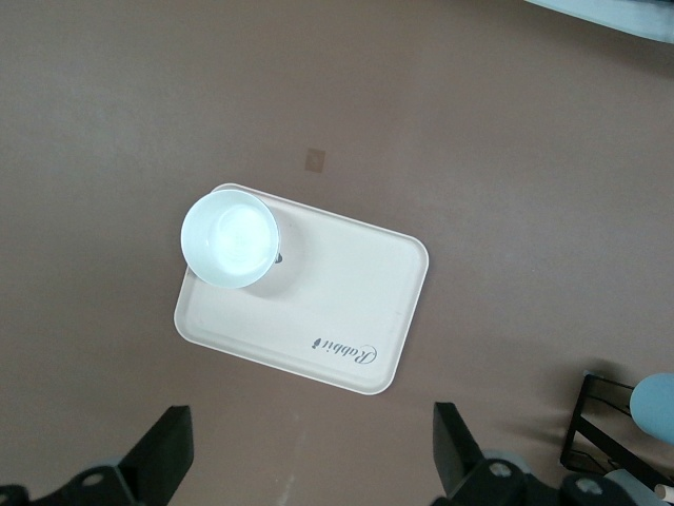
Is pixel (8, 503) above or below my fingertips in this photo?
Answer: below
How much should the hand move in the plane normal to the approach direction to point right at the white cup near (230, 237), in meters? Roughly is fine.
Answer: left: 0.13 m / up: 0.06 m
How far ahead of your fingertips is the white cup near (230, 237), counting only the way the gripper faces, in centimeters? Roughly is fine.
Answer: around 37 cm
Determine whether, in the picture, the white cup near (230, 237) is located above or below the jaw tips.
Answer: above
